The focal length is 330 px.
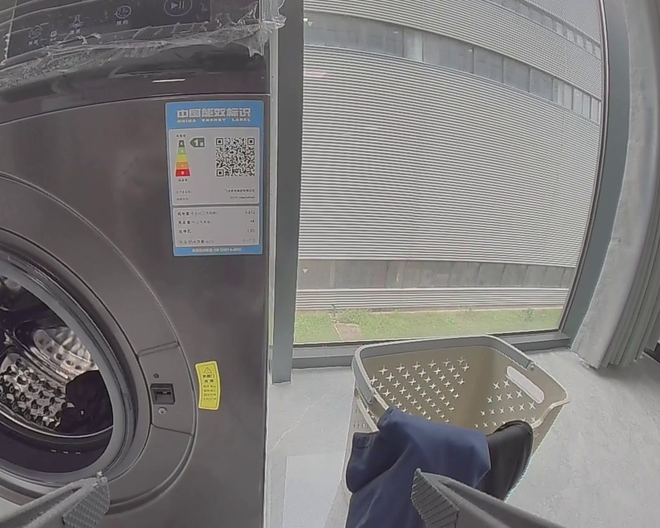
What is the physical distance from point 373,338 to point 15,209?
119.7cm

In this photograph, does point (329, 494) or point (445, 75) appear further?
point (445, 75)

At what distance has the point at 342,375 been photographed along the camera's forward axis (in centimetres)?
110.6

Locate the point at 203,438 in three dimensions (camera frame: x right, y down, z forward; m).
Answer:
(-0.120, 0.172, 0.274)

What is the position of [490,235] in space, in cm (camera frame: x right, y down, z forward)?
(62.5, -12.0, 125.7)

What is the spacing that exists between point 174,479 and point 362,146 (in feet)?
3.263

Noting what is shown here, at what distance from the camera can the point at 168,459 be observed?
27.8cm

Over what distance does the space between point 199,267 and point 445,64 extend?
114.4cm

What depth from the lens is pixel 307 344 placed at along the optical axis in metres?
1.163

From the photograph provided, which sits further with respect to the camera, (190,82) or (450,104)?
(450,104)

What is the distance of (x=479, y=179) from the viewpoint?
1.171 m

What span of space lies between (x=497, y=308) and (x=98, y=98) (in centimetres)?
154.8

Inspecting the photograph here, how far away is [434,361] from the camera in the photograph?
0.680 m

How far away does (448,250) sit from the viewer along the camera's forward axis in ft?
4.011

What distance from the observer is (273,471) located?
668 mm

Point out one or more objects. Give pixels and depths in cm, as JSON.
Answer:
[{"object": "blue-edged label", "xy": [214, 175], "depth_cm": 21.4}, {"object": "washing machine", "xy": [64, 160], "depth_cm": 18.1}, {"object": "small yellow sticker", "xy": [206, 386], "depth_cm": 25.7}]

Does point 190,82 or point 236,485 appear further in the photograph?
point 236,485

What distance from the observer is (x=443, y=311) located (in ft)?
4.324
